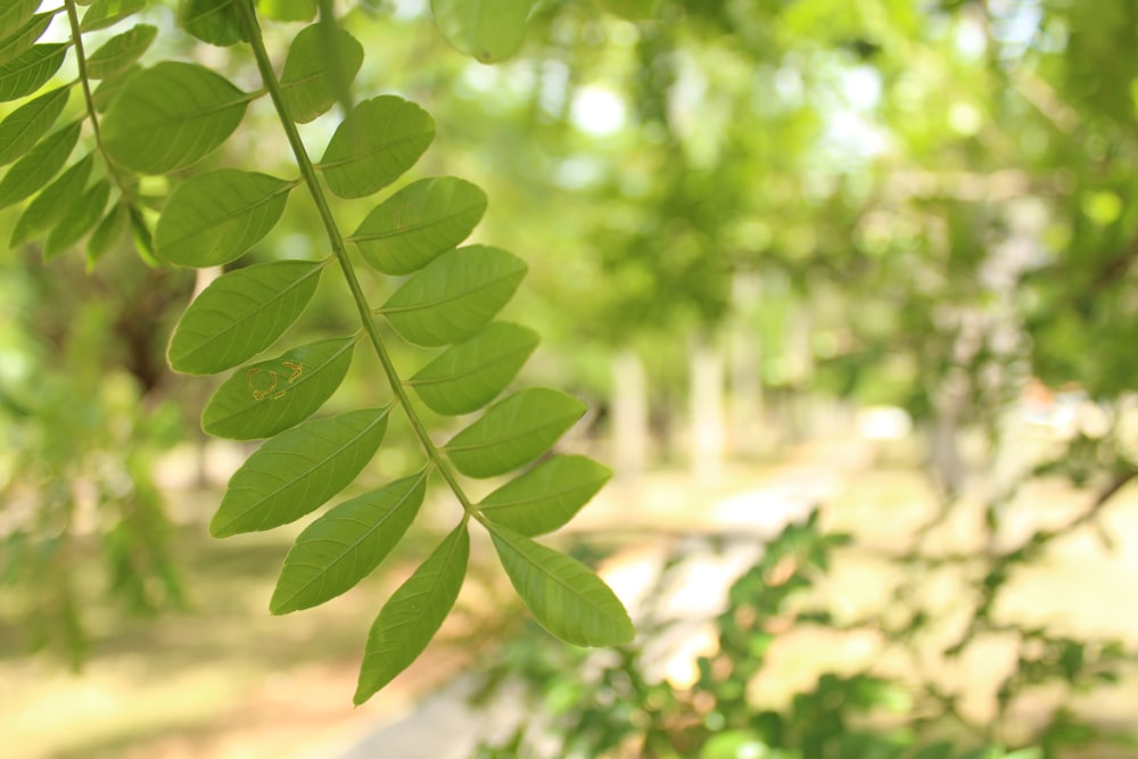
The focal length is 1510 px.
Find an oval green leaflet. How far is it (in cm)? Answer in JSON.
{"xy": [298, 472], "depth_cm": 34.7}
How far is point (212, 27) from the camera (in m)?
0.332
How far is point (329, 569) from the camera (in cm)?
34.3
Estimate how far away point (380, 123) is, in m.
0.334
